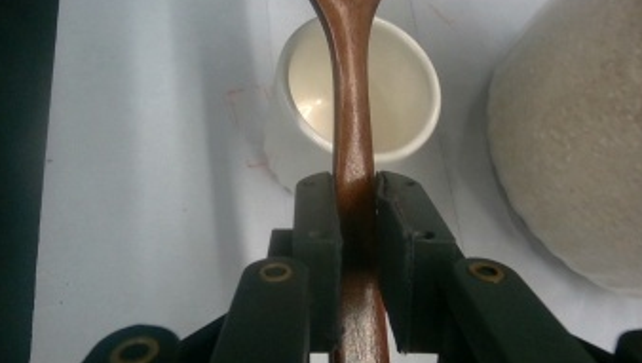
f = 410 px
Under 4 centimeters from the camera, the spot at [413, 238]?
no

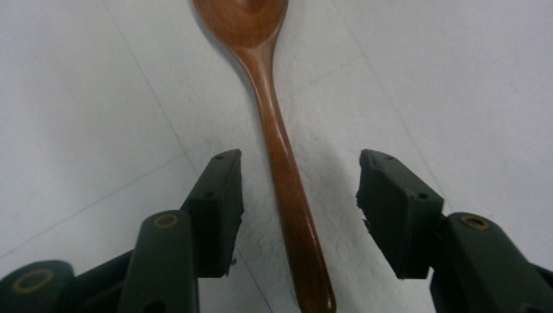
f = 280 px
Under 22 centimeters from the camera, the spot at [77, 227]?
yes

